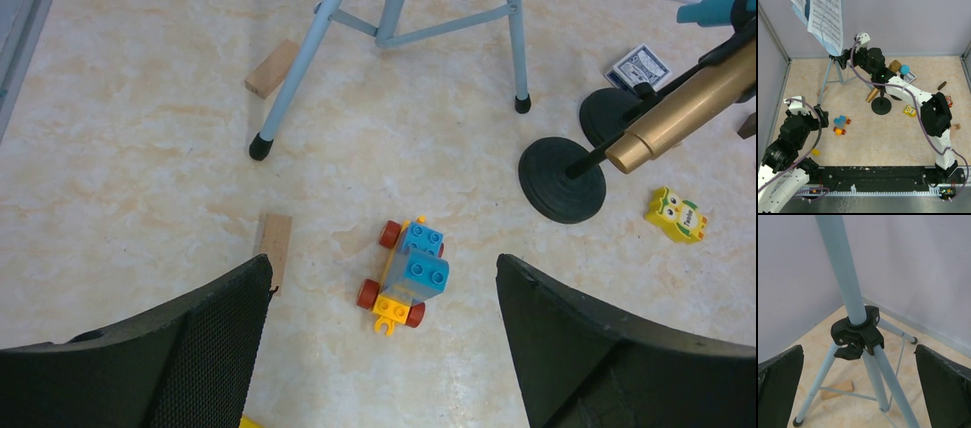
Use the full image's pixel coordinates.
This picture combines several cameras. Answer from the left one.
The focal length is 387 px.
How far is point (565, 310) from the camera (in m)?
0.092
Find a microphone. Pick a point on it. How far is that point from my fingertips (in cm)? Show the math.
Where the fingertips would meet: at (384, 264), depth ≈ 14.9 cm
Microphone: at (687, 112), depth ≈ 27.0 cm
Forward = object depth − fingertip depth = 27.0 − 14.9 = 12.1 cm
Right of the fingertips ≈ 21.6 cm
Down from the fingertips ≈ -9.2 cm
Straight-line distance = √(forward² + right² + down²) = √(12.1² + 21.6² + (-9.2)²) = 26.4 cm
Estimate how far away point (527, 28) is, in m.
0.557
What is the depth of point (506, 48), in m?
0.532
